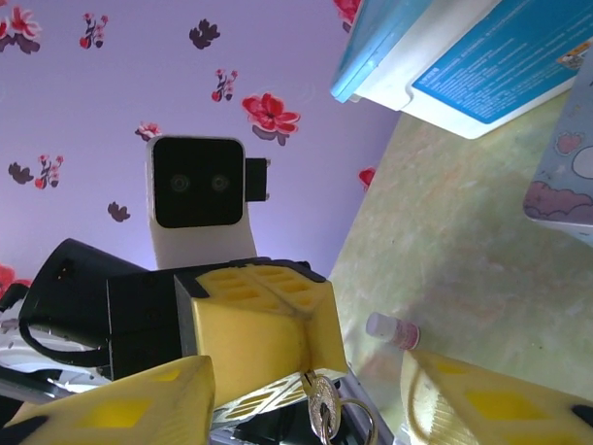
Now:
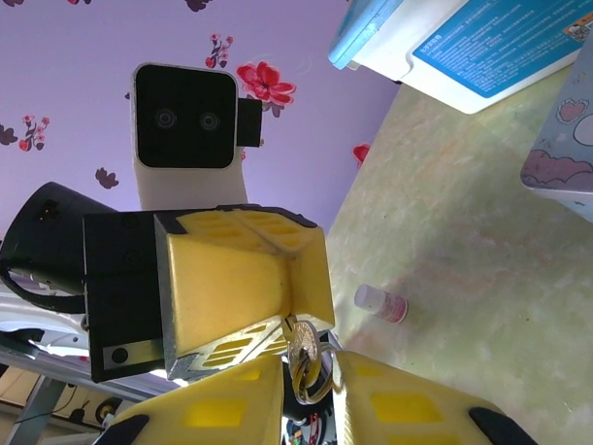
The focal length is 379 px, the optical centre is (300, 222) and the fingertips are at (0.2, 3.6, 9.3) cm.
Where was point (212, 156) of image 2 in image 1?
[222, 214]
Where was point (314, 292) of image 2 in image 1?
[329, 348]
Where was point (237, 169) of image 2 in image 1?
[245, 224]
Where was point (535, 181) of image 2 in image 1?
[537, 212]
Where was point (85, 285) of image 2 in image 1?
[110, 342]
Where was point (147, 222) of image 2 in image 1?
[166, 281]
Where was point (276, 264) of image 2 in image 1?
[293, 325]
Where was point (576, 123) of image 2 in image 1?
[573, 156]
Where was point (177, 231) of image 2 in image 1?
[200, 295]
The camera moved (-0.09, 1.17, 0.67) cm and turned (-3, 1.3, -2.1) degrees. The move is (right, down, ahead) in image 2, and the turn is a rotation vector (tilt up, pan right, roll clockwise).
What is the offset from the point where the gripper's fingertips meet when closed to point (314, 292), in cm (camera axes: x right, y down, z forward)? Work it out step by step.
Match in image 1: (329, 348)
Lens distortion: small
Without the rotation = (329, 348) rotated by (3, -1.3, 2.1) degrees = (316, 327)
Parallax in y = 327 - 292 = 35 px
Pixels from centre = 327 - 222 = 105 px
Depth = (focal length * move down - pixels from centre * move ahead) / parallax = (379 * 1.17 - 105 * 0.67) / 35 = (443.43 - 70.35) / 35 = 373.08 / 35 = 10.7 cm
Right of the camera = (x - centre x) * depth / focal length = (314 - 300) * 10.7 / 379 = 0.4 cm
Down from the camera = (y - centre y) * depth / focal length = (292 - 222) * 10.7 / 379 = 2.0 cm
From the fingertips = (right, down, depth) - fingertips = (0.4, 2.0, 10.7) - (0.2, 3.6, 9.3) = (0.2, -1.6, 1.4) cm
Is that point where the fingertips would close? no
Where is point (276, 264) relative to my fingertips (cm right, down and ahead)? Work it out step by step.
Match in image 1: (293, 325)
Lens distortion: small
Without the rotation = (293, 325) rotated by (3, -1.3, 2.1) degrees = (281, 304)
Parallax in y = 304 - 264 = 40 px
Pixels from centre = 304 - 222 = 82 px
Depth = (focal length * move down - pixels from centre * move ahead) / parallax = (379 * 1.17 - 82 * 0.67) / 40 = (443.43 - 54.94) / 40 = 388.49 / 40 = 9.7 cm
Right of the camera = (x - centre x) * depth / focal length = (276 - 300) * 9.7 / 379 = -0.6 cm
Down from the camera = (y - centre y) * depth / focal length = (264 - 222) * 9.7 / 379 = 1.1 cm
From the fingertips = (right, down, depth) - fingertips = (-0.6, 1.1, 9.7) - (0.2, 3.6, 9.3) = (-0.8, -2.5, 0.4) cm
Is that point where the fingertips would close? no
